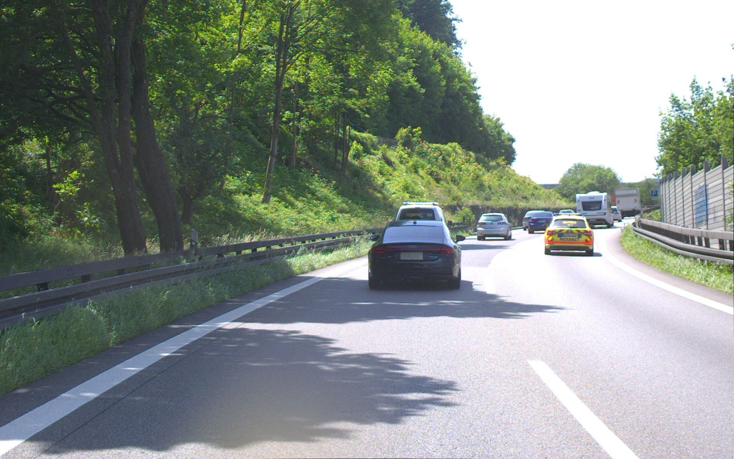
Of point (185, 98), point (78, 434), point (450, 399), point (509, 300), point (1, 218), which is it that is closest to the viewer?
point (78, 434)

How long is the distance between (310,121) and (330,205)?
37.1 ft

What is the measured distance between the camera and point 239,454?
27.5 feet

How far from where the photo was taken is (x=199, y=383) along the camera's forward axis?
462 inches

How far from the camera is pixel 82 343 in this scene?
13.4 m

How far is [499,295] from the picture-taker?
24997 millimetres

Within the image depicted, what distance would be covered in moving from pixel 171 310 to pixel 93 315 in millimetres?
3382

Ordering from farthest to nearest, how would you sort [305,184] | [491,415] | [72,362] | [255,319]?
1. [305,184]
2. [255,319]
3. [72,362]
4. [491,415]

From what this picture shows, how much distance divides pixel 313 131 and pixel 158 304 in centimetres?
5788

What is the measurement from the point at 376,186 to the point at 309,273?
153 feet

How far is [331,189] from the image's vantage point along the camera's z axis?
73186 mm

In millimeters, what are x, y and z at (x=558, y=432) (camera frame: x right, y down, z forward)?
(1408, 1498, 9523)

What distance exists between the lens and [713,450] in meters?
8.84

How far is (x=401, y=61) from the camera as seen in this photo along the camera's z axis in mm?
65229

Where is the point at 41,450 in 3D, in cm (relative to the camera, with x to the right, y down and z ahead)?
(-209, 145, 844)

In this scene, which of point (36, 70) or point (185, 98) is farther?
point (185, 98)

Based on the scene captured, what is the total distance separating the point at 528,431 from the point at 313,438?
1593 mm

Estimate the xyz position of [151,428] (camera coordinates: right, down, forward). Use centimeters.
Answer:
(-152, 143, 930)

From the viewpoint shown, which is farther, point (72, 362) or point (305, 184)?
point (305, 184)

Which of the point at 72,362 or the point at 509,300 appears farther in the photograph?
the point at 509,300

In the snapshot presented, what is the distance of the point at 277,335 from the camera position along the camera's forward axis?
16.5 meters

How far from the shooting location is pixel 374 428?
31.1 feet

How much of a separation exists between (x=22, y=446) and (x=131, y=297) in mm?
7679
